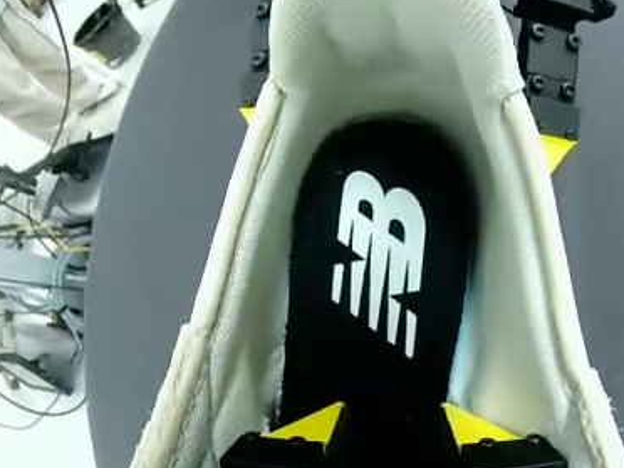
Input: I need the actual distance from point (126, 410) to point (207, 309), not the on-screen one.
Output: 0.15 m
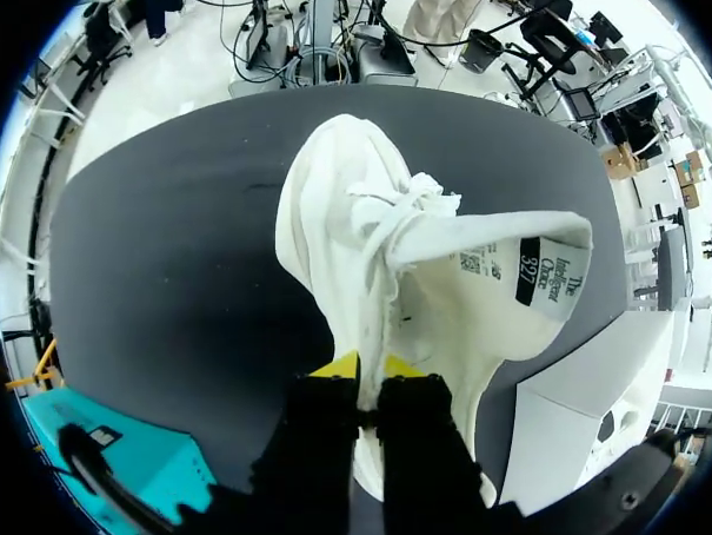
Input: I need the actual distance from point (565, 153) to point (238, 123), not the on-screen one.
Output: 0.51 m
